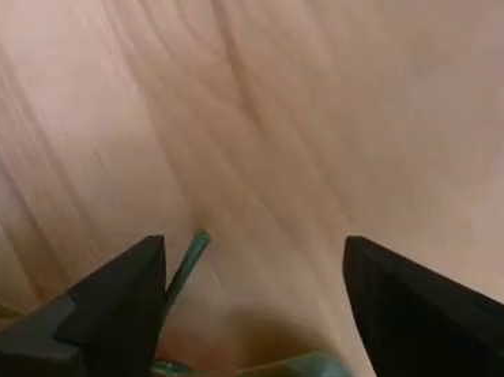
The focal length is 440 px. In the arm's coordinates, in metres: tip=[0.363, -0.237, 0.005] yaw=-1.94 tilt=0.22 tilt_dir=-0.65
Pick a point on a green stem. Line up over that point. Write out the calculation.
Green stem: pixel (179, 274)
Where the gripper would land: (251, 254)
Error right in the picture ≈ -0.018 m
Error up in the picture ≈ -0.005 m
Picture right, in the arm's axes = (cos(yaw), sin(yaw)) = (cos(-1.94), sin(-1.94)) = (-0.361, -0.933)
Picture up, in the arm's axes = (-sin(yaw), cos(yaw)) = (0.933, -0.361)
Move = error right * picture right + error up * picture up = -0.018 * (-0.361, -0.933) + (-0.005) * (0.933, -0.361) = (0.002, 0.019) m
Goal = tip + move = (0.363, -0.237) + (0.002, 0.019) = (0.365, -0.218) m
Length of the move = sqrt(0.002^2 + 0.019^2) = 0.019 m
Lined up before the move (within 0.02 m)? 0.019 < 0.02, so yes
